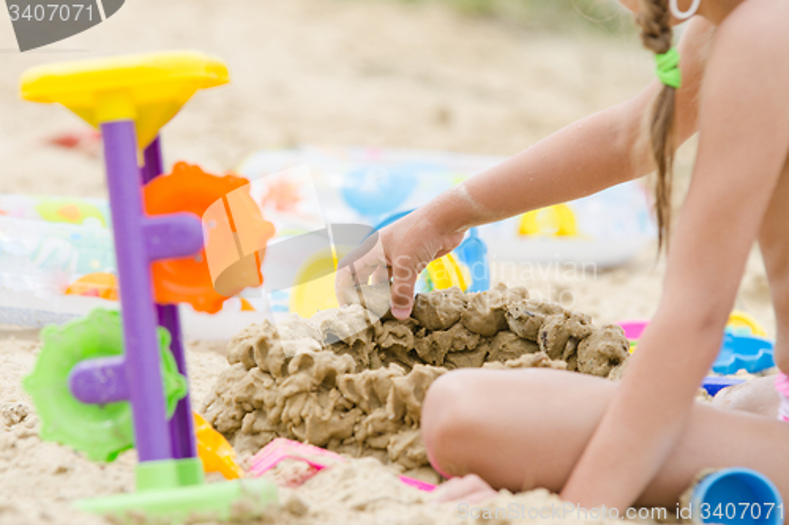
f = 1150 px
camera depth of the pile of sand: 99.7 cm
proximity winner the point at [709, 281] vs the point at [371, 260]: The point at [709, 281]
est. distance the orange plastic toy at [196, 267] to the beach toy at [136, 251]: 6.9 cm
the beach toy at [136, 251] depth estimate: 81.7 cm
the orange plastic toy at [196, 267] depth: 87.6 cm
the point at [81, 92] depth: 81.3 cm
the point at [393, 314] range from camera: 109.7 cm
